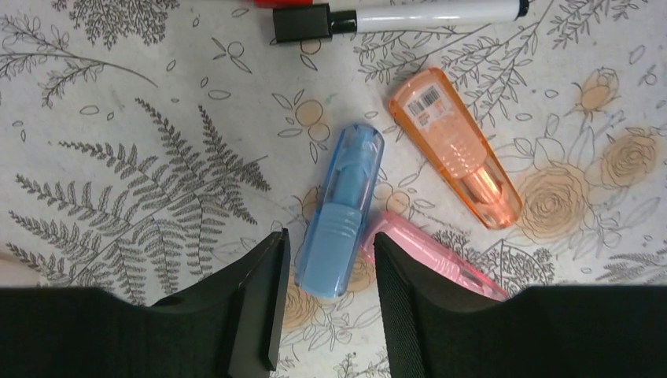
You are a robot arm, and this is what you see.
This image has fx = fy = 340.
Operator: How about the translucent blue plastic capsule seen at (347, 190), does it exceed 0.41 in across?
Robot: yes
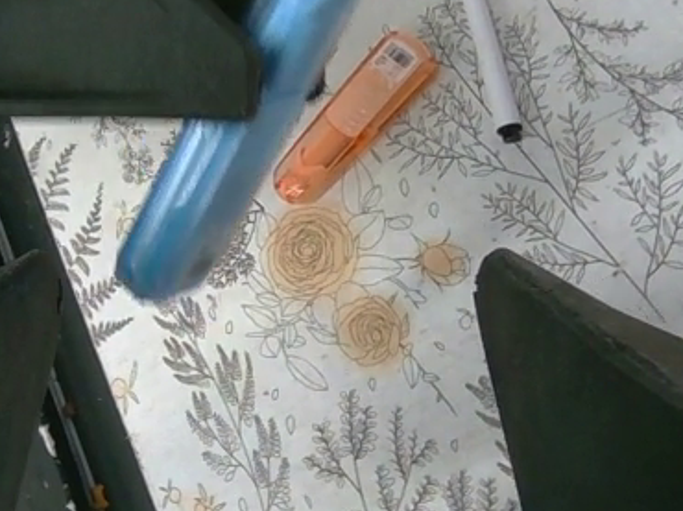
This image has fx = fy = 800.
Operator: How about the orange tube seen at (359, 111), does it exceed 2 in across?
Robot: no
